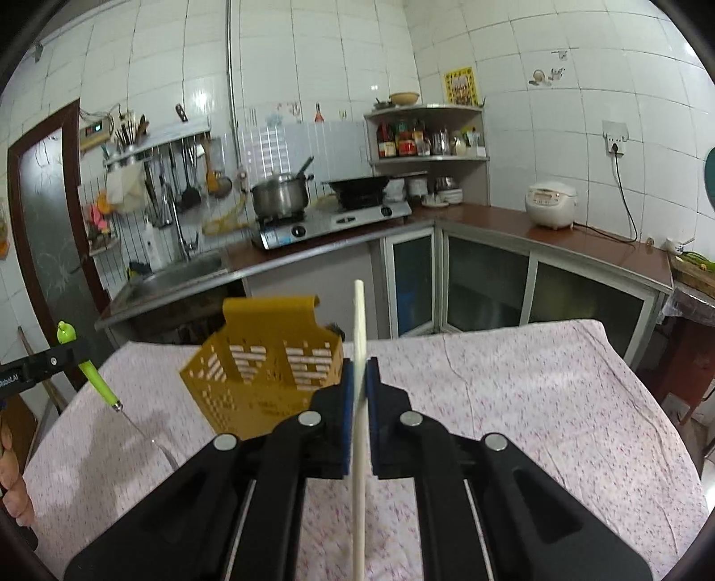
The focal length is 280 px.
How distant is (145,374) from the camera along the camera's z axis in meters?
0.40

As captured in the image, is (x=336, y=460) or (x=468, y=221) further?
(x=468, y=221)

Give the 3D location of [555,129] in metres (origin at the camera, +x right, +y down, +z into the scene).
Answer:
(1.035, -0.853, 0.965)

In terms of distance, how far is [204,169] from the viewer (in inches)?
44.25

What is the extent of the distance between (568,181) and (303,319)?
59.52 inches

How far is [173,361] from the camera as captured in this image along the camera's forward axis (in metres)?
0.44

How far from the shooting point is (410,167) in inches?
66.81

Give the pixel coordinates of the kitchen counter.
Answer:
(513, 219)

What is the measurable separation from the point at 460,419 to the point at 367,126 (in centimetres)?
175.4

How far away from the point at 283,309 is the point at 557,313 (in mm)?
1029

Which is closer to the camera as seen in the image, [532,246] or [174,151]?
[532,246]

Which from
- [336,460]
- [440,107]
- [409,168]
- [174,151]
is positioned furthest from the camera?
[409,168]

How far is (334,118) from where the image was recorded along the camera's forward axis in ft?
4.65

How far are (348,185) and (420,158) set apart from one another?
1.666ft

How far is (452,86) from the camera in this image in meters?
1.38

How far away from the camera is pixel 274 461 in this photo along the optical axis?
0.06m

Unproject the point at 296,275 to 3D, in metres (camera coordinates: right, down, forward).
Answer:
(-0.242, -0.068, 1.063)

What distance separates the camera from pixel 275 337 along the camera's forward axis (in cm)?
27.2

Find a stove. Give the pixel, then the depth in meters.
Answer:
(330,223), 1.083 meters
